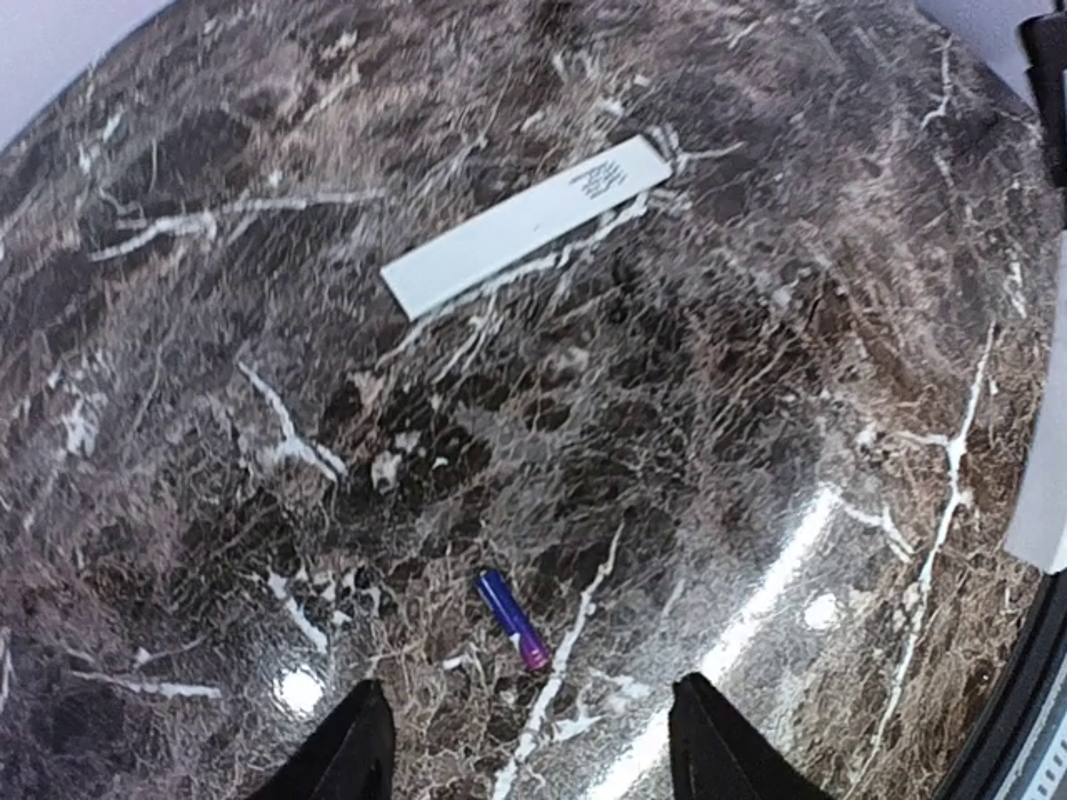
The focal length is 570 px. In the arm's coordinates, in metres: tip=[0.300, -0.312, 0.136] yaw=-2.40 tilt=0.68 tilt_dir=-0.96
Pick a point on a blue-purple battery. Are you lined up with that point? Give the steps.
Blue-purple battery: pixel (490, 584)
Where the gripper would land if lowered vertically: (498, 620)
Gap right in the picture ≈ -0.003 m
Gap up in the picture ≈ 0.015 m
Picture right, in the arm's axes = (cos(yaw), sin(yaw)) = (cos(-2.40), sin(-2.40)) = (-0.737, -0.675)
Picture up, in the arm's axes = (-sin(yaw), cos(yaw)) = (0.675, -0.737)
Move = gap right × picture right + gap up × picture up = -0.003 × (-0.737, -0.675) + 0.015 × (0.675, -0.737) = (0.012, -0.009) m
New position = tip + move = (0.300, -0.312) + (0.012, -0.009) = (0.312, -0.321) m
Distance to move = √(0.012² + (-0.009)²) = 0.015 m
Lined up (within 0.02 m)? 0.015 < 0.02, so yes
